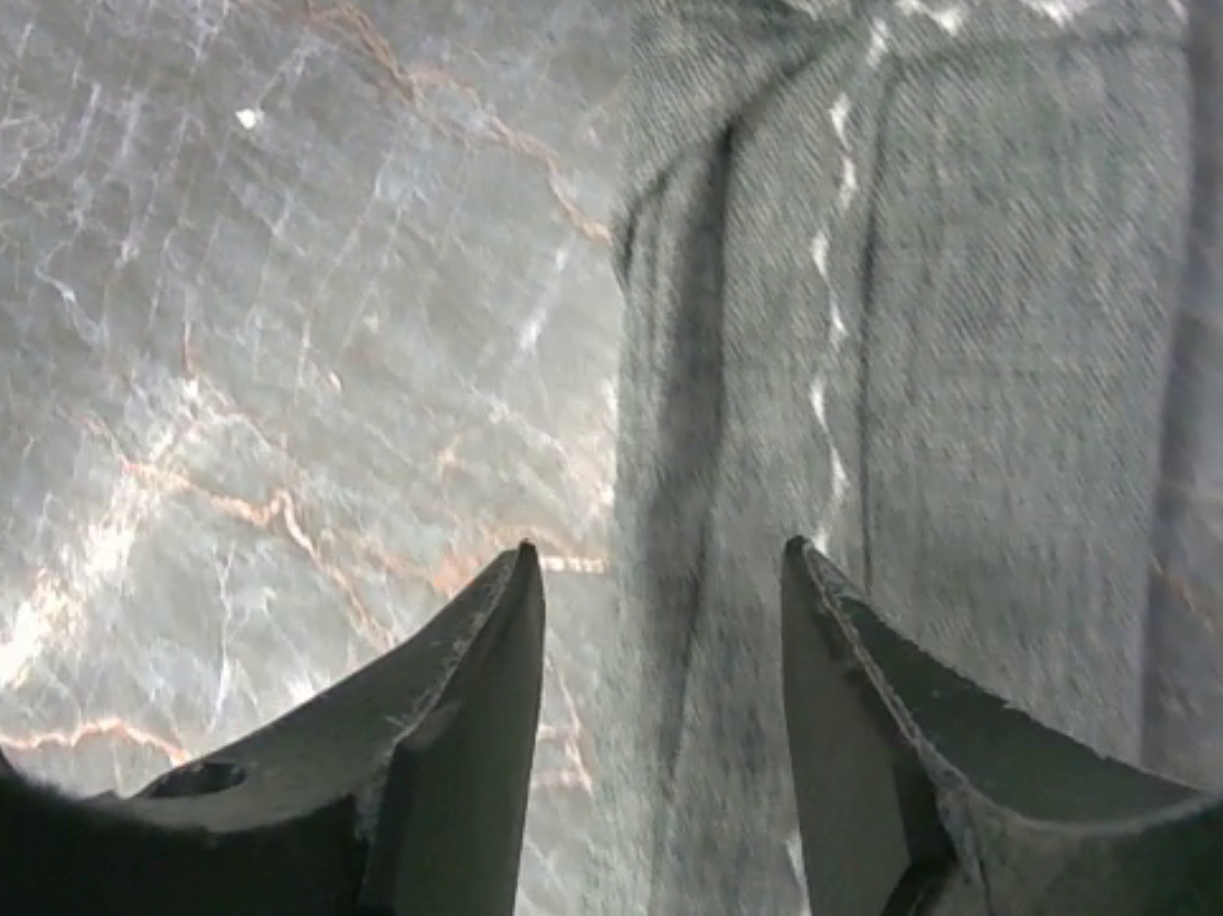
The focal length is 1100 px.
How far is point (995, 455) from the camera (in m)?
0.16
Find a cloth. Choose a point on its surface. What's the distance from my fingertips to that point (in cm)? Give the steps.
Where the fingertips would meet: pixel (660, 571), depth ≈ 15.0 cm
Cloth: pixel (912, 138), depth ≈ 16.0 cm
Ahead = object depth − fingertip depth = 16.0 − 15.0 = 1.0 cm
Right of the fingertips ≈ 3.7 cm
Down from the fingertips ≈ -6.2 cm
Distance = √(ahead² + right² + down²) = √(1.0² + 3.7² + (-6.2)²) = 7.3 cm
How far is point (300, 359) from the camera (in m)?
0.22
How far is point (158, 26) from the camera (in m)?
0.23
